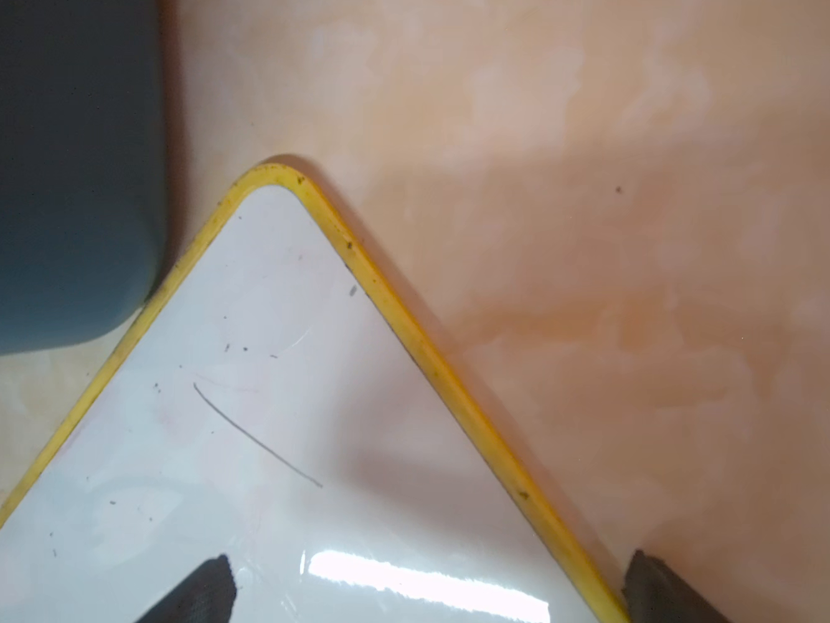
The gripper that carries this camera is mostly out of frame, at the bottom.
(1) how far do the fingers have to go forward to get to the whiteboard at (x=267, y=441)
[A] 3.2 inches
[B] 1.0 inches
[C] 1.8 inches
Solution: C
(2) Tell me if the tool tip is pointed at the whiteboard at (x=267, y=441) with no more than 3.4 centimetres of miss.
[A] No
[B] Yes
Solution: A
